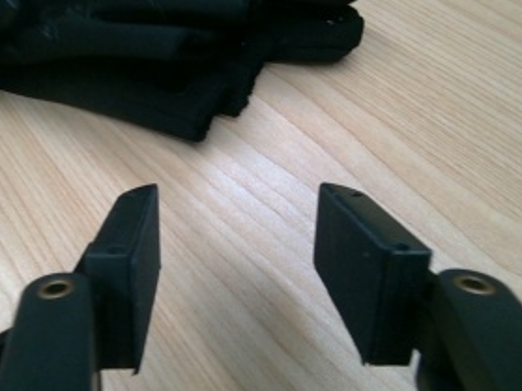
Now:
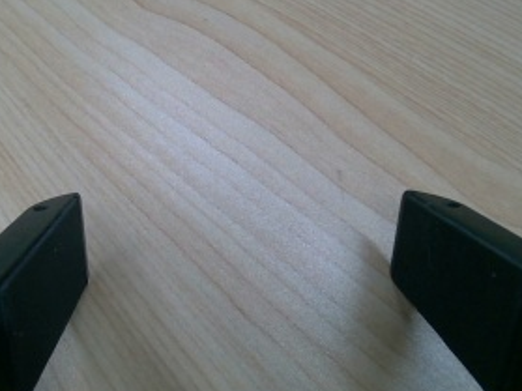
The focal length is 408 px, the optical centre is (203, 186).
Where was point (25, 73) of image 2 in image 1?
[91, 126]
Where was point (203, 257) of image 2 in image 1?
[248, 297]
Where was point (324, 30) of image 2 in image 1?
[354, 86]
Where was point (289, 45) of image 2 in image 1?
[322, 101]
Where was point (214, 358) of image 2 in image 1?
[259, 385]
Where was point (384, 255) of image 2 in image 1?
hidden
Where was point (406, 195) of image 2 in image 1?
on the gripper
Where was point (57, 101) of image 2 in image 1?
[119, 153]
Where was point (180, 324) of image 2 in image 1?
[231, 355]
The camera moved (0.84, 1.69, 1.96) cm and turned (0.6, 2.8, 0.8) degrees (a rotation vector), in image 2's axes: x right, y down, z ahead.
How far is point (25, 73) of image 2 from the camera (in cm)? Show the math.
In image 1: (91, 126)
Lens distortion: small
Corrected for the turn = (91, 126) rotated by (-0.6, -2.8, -0.8) degrees = (69, 131)
Shift in y = 131 - 73 = 58 px
Pixels from centre = 131 - 186 = -55 px
Depth = (focal length * move down - pixels from centre * move ahead) / shift = (408 * 1.69 - (-55) * 1.96) / 58 = (689.52 - (-107.8)) / 58 = 797.32 / 58 = 13.7 cm
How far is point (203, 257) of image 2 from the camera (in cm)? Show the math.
In image 1: (248, 297)
Lens distortion: small
Corrected for the turn = (248, 297) rotated by (-0.6, -2.8, -0.8) degrees = (230, 301)
Shift in y = 301 - 257 = 44 px
Pixels from centre = 301 - 186 = 115 px
Depth = (focal length * move down - pixels from centre * move ahead) / shift = (408 * 1.69 - 115 * 1.96) / 44 = (689.52 - 225.4) / 44 = 464.12 / 44 = 10.5 cm
